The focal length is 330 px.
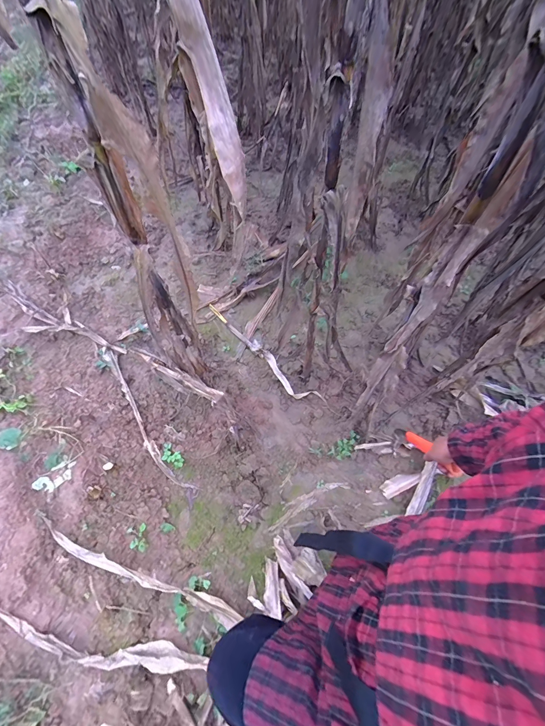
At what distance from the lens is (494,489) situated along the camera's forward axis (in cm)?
22.6

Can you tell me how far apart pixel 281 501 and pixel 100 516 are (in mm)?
616

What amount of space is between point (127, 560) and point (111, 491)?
22.5 cm

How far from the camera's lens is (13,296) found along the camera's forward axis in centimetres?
162.4

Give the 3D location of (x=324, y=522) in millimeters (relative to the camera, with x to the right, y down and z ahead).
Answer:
(183, 559, 1151)

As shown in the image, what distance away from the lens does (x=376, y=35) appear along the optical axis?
0.537m

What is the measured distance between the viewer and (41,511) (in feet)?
3.614

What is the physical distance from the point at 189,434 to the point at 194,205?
1.505 metres

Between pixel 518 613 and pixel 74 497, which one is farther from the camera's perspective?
pixel 74 497

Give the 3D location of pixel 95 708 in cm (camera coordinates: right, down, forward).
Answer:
(-48.5, 94.7, 89.8)

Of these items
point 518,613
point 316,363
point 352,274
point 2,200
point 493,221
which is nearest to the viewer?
point 518,613

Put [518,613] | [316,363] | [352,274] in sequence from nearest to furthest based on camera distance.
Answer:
1. [518,613]
2. [316,363]
3. [352,274]

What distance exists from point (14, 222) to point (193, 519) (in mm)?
2003

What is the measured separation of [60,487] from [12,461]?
0.232 m

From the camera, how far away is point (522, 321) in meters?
0.922

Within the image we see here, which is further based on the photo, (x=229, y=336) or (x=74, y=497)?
(x=229, y=336)

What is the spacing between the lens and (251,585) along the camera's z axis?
1.064 meters

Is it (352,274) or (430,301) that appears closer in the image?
(430,301)

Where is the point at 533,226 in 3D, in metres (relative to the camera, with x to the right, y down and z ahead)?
(0.947, -0.496, 1.187)

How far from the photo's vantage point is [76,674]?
0.930 meters

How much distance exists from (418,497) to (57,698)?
124.4 centimetres

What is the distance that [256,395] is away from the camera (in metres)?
1.392

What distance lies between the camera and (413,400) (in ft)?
4.353
